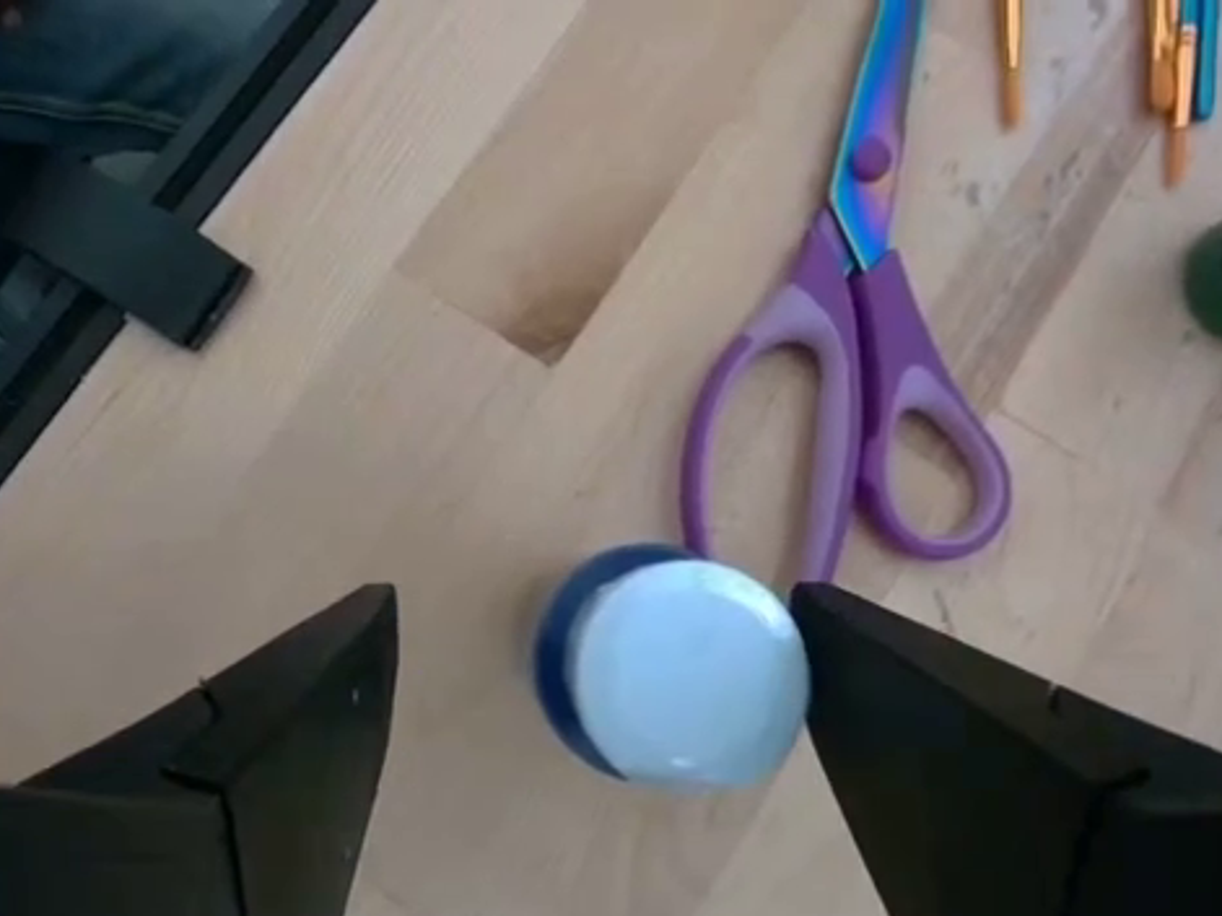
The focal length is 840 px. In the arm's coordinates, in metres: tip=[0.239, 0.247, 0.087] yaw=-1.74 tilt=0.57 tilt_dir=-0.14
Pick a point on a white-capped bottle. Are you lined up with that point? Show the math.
White-capped bottle: at (675, 665)
Going straight down, the gripper lands at: (590, 617)
Error right in the picture ≈ 0.008 m
Error up in the picture ≈ -0.006 m
Picture right, in the arm's axes = (cos(yaw), sin(yaw)) = (cos(-1.74), sin(-1.74)) = (-0.168, -0.986)
Picture up, in the arm's axes = (-sin(yaw), cos(yaw)) = (0.986, -0.168)
Move = error right × picture right + error up × picture up = 0.008 × (-0.168, -0.986) + (-0.006) × (0.986, -0.168) = (-0.007, -0.007) m
New position = tip + move = (0.239, 0.247) + (-0.007, -0.007) = (0.232, 0.240) m
Length of the move = √((-0.007)² + (-0.007)²) = 0.010 m
Lined up (within 0.02 m)? 0.010 < 0.02, so yes
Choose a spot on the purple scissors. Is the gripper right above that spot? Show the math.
Purple scissors: at (870, 364)
Going straight down, the gripper lands at: (590, 617)
Error right in the picture ≈ 0.073 m
Error up in the picture ≈ 0.062 m
Picture right, in the arm's axes = (cos(yaw), sin(yaw)) = (cos(-1.74), sin(-1.74)) = (-0.168, -0.986)
Picture up, in the arm's axes = (-sin(yaw), cos(yaw)) = (0.986, -0.168)
Move = error right × picture right + error up × picture up = 0.073 × (-0.168, -0.986) + 0.062 × (0.986, -0.168) = (0.049, -0.082) m
New position = tip + move = (0.239, 0.247) + (0.049, -0.082) = (0.288, 0.165) m
Length of the move = √(0.049² + (-0.082)²) = 0.096 m
Lined up (within 0.02 m)? 0.096 ≥ 0.02, so no
